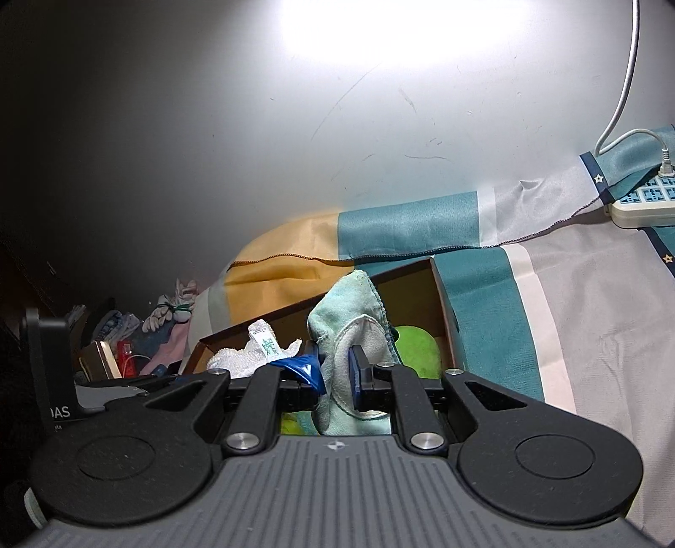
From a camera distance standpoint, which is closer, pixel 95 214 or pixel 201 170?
pixel 201 170

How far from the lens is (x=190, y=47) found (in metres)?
0.408

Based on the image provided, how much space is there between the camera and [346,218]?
531 millimetres

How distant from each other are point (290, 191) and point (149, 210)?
1.320ft

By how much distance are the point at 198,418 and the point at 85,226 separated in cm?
113.0

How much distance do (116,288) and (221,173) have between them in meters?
0.769

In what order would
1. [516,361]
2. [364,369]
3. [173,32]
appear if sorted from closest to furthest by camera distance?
[364,369] → [516,361] → [173,32]

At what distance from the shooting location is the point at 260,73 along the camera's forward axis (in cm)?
42.5

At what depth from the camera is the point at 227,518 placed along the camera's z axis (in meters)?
0.035

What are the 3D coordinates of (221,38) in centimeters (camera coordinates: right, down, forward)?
(-19.6, -39.7, 39.2)

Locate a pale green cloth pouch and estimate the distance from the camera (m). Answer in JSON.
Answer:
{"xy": [350, 333], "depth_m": 0.137}

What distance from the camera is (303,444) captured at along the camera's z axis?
56 millimetres

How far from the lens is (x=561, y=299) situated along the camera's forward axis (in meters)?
0.278

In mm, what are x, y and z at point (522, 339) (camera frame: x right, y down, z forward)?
(190, 68, 280)

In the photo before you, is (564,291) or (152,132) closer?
(564,291)

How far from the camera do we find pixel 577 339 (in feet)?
0.780

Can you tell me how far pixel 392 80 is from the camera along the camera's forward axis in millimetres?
393

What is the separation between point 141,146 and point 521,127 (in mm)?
744
